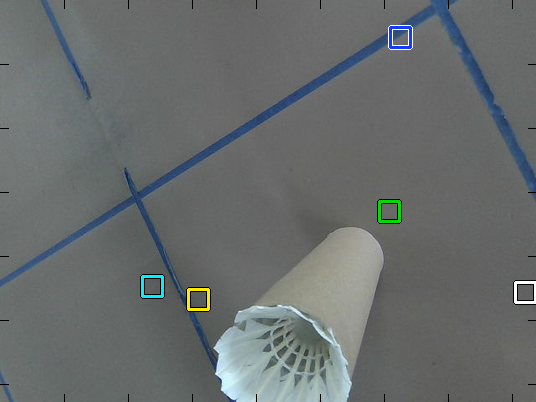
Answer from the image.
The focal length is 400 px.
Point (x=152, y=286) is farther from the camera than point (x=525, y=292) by 15.1cm.
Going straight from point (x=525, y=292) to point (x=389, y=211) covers 14.0cm.
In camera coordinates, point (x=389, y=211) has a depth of 39.4cm.
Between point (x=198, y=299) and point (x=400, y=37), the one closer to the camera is point (x=400, y=37).
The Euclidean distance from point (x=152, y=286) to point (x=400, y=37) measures 40.4cm.
